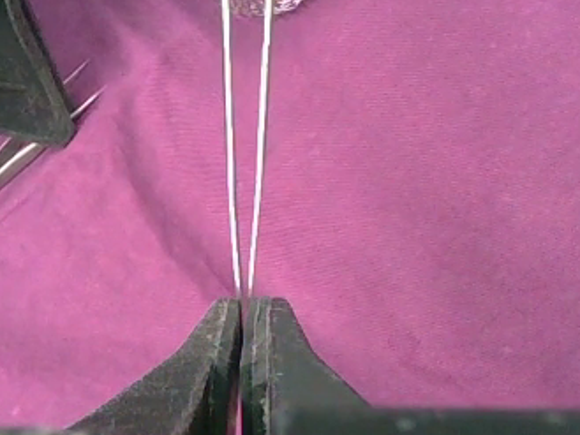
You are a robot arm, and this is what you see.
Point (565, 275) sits 236 mm from the camera.
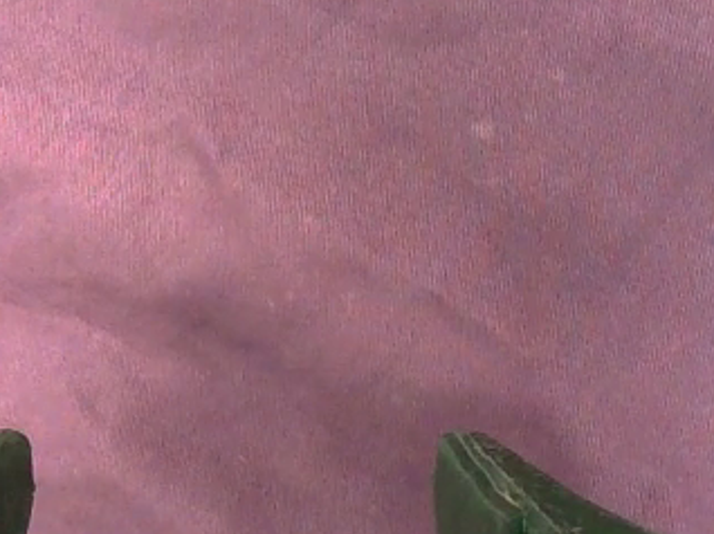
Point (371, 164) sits 174 mm from the camera.
